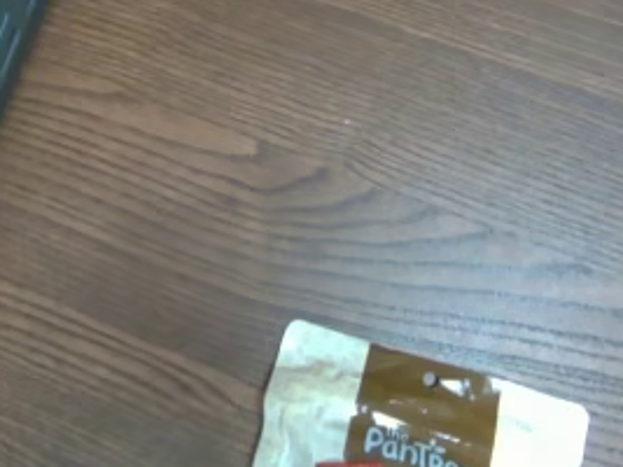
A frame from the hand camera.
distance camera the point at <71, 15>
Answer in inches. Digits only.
17
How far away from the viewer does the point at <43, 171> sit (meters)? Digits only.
0.41
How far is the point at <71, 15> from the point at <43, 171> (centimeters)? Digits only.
9
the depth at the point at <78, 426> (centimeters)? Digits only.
39
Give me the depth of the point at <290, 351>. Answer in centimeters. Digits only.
40
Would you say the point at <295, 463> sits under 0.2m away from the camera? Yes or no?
No
